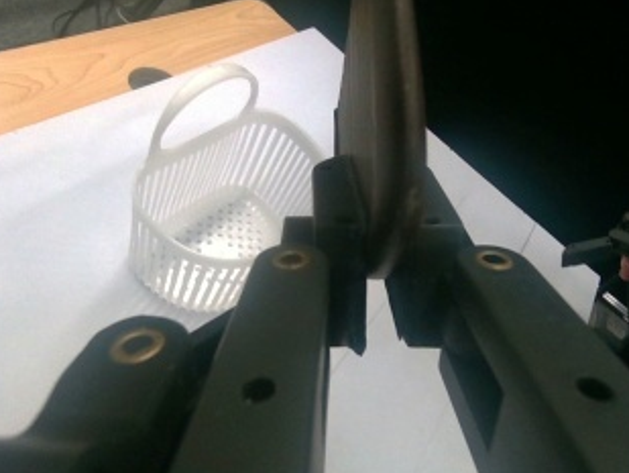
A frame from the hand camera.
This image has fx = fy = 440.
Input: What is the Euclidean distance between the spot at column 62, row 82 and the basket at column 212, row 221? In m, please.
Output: Somewhere around 0.194 m.
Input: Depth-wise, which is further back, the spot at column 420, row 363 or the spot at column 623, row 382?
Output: The spot at column 420, row 363 is the farther one.
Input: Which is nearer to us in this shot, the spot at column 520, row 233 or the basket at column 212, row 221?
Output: That would be the basket at column 212, row 221.
